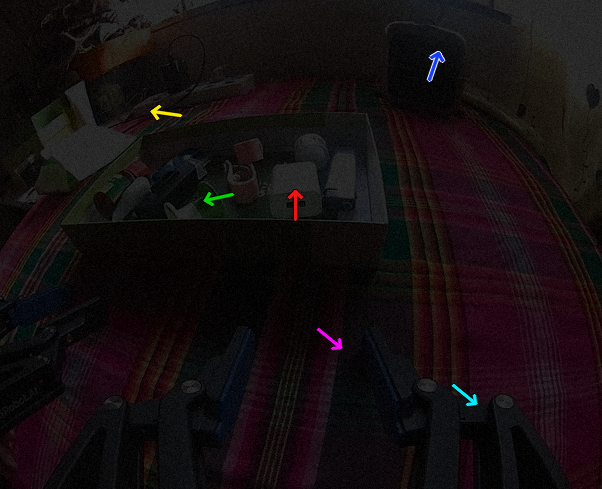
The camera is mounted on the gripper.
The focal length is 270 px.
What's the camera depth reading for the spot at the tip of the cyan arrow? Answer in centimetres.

6.3cm.

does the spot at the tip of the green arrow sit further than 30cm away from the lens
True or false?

false

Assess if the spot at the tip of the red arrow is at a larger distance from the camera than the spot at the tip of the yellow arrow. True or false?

false

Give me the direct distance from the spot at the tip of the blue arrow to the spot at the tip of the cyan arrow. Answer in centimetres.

roughly 37.3cm

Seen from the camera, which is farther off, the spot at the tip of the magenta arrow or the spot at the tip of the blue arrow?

That would be the spot at the tip of the blue arrow.

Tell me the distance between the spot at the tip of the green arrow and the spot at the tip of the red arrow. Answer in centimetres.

About 5.7cm apart.

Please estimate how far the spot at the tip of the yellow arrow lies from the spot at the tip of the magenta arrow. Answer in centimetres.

Approximately 56.0cm.

